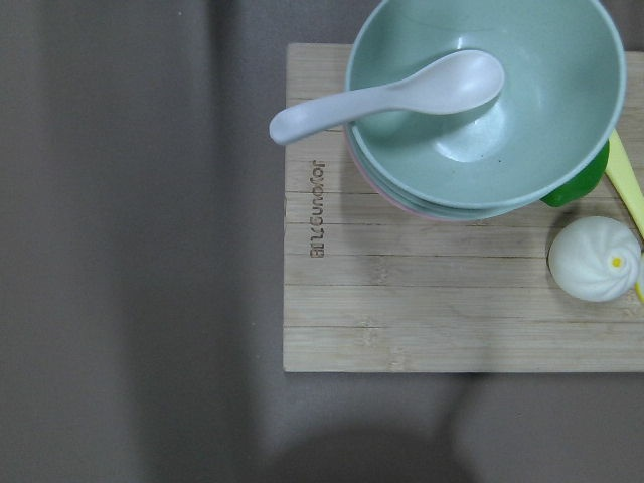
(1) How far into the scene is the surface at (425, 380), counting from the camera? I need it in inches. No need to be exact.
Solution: 14 in
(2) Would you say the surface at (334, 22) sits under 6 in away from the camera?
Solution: no
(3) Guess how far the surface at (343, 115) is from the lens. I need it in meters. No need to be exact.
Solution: 0.24 m
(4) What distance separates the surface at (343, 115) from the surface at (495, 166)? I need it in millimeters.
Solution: 103 mm
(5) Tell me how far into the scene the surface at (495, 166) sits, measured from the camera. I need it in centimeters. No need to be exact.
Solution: 28 cm
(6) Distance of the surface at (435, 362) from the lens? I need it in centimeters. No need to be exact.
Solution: 35 cm
